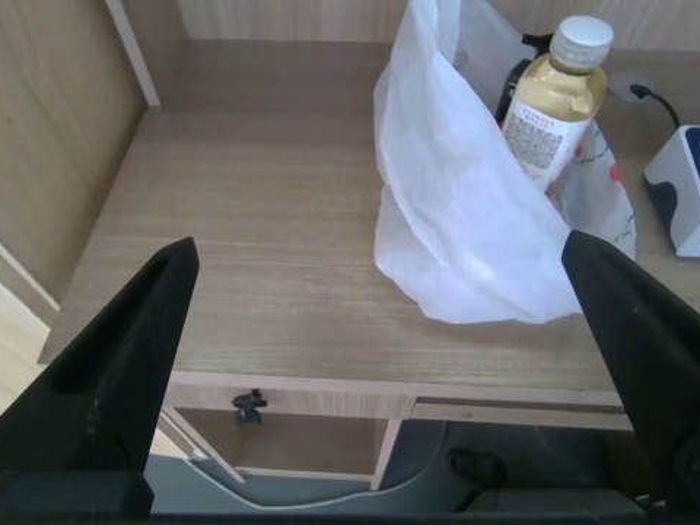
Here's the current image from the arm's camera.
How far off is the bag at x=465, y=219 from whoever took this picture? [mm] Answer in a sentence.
The bag at x=465, y=219 has a depth from the camera of 362 millimetres.
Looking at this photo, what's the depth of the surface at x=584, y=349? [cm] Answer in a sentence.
The range from the camera to the surface at x=584, y=349 is 39.3 centimetres.
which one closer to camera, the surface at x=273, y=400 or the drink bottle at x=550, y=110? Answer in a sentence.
Measured from the camera, the closer of the surface at x=273, y=400 and the drink bottle at x=550, y=110 is the drink bottle at x=550, y=110.
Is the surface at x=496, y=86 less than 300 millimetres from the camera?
no
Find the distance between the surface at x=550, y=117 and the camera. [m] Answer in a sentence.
The distance between the lens and the surface at x=550, y=117 is 0.373 metres.
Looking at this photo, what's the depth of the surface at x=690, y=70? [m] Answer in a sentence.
In camera coordinates, the surface at x=690, y=70 has a depth of 0.618 metres.
